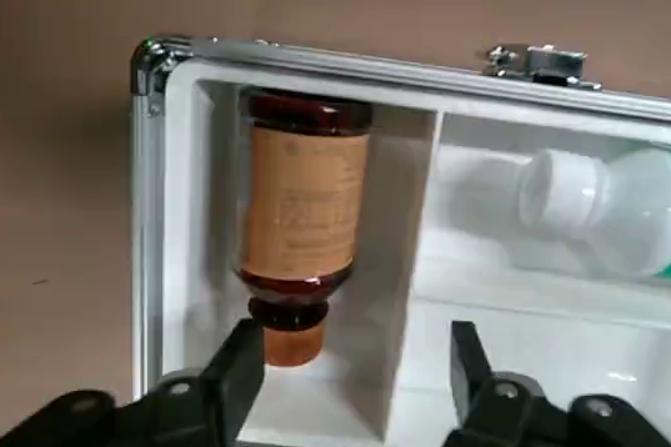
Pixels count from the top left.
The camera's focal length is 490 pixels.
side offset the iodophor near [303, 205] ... left: 1.7 centimetres
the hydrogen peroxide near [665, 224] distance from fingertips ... 10.5 centimetres
